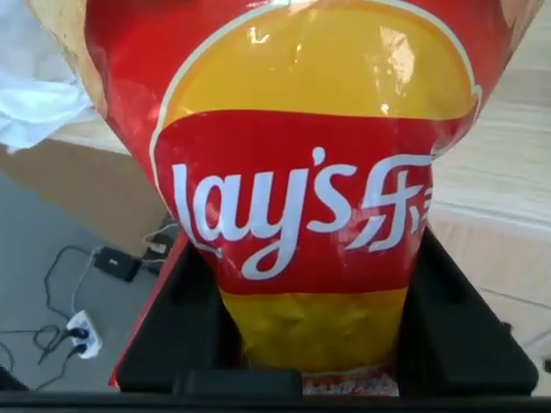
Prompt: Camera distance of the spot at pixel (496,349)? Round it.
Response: about 0.07 meters

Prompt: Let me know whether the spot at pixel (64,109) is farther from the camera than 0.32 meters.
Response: yes

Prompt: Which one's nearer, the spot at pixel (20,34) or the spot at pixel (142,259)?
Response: the spot at pixel (20,34)

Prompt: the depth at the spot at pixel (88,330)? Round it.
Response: about 1.54 meters

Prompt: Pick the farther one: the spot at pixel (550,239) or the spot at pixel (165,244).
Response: the spot at pixel (165,244)

